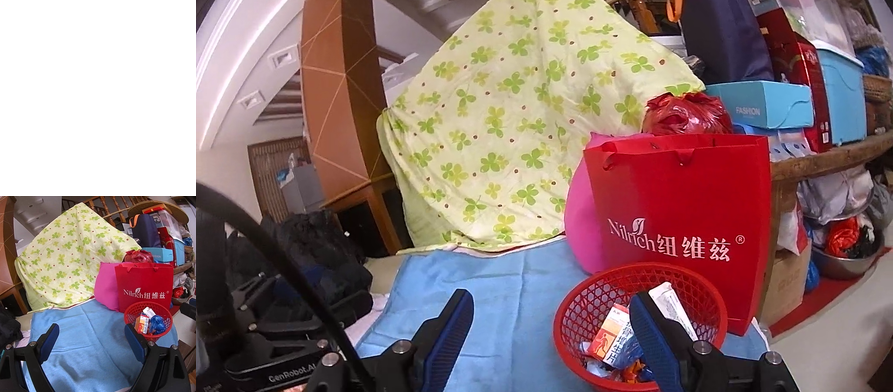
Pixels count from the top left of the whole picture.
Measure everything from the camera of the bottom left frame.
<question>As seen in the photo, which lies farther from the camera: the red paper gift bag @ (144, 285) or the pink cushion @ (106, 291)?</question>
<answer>The pink cushion</answer>
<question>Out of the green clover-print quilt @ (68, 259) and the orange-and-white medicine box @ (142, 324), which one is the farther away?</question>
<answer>The green clover-print quilt</answer>
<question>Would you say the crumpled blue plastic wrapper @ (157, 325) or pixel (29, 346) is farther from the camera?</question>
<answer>The crumpled blue plastic wrapper @ (157, 325)</answer>
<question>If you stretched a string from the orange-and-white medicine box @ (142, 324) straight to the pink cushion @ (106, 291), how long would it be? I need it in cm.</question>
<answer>Around 38.9 centimeters</answer>
